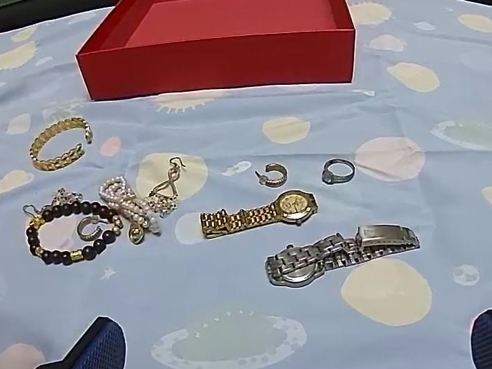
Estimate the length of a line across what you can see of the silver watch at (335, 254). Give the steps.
Real size ≈ 8.7 cm
Edge pixels: (267, 274), (414, 233)
Size in the image = √((414 - 267)² + (274 - 233)²) = 153 px
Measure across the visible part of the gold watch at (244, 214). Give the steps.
Real size ≈ 7.0 cm
Edge pixels: (201, 221), (317, 204)
Size in the image = √((317 - 201)² + (221 - 204)²) = 117 px
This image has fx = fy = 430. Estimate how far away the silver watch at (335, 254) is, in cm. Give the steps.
Distance = focal length × real size / size in the image = 430 × 8.7 / 153 = 24.5 cm
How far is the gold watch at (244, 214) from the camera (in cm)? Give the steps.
Distance = focal length × real size / size in the image = 430 × 7.0 / 117 = 25.7 cm
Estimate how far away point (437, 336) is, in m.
0.19
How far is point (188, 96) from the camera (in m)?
0.34
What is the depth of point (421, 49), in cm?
39.0
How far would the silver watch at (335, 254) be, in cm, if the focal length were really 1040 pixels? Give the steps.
Distance = focal length × real size / size in the image = 1040 × 8.7 / 153 = 59.1 cm
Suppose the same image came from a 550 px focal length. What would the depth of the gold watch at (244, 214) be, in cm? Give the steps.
Distance = focal length × real size / size in the image = 550 × 7.0 / 117 = 32.9 cm
